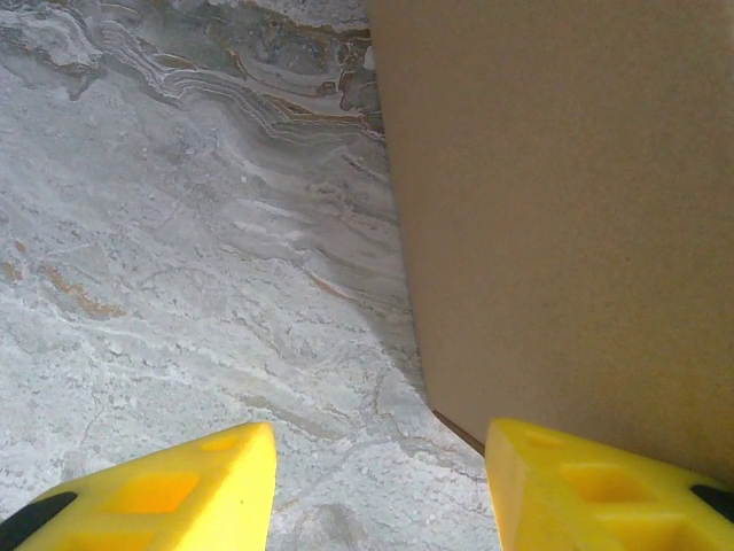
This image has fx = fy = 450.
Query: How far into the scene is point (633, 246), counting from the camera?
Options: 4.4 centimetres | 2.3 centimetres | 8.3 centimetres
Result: 8.3 centimetres
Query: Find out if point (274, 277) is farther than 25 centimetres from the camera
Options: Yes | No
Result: No
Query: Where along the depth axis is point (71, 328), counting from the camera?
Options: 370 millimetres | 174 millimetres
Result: 174 millimetres
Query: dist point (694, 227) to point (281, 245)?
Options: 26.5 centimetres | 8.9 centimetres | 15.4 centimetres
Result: 15.4 centimetres
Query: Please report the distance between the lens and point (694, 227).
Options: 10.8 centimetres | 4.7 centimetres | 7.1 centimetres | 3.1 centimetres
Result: 7.1 centimetres
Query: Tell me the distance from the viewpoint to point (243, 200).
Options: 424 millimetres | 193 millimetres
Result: 193 millimetres
